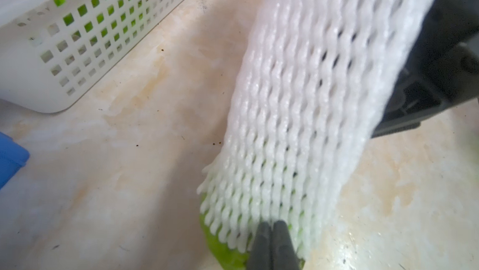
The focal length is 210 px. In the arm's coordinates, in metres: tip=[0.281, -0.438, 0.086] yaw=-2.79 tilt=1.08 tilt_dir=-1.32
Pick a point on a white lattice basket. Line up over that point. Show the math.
White lattice basket: at (43, 49)
Going straight down, the gripper lands at: (253, 248)
Gap right in the image ~ -0.135 m
Gap up in the image ~ 0.087 m
Image right, in the arm's axes = (cos(yaw), sin(yaw)) = (cos(-2.79), sin(-2.79)) = (-0.939, -0.344)
Image up, in the arm's axes = (-sin(yaw), cos(yaw)) = (0.344, -0.939)
Move = gap right * image right + gap up * image up = -0.135 * (-0.939, -0.344) + 0.087 * (0.344, -0.939) = (0.157, -0.035) m
Goal = tip + move = (0.281, -0.438) + (0.157, -0.035) = (0.438, -0.473) m
Length of the move = sqrt(0.157**2 + (-0.035)**2) = 0.161 m
Lined up to begin with (within 0.02 m)? 0.161 >= 0.02, so no
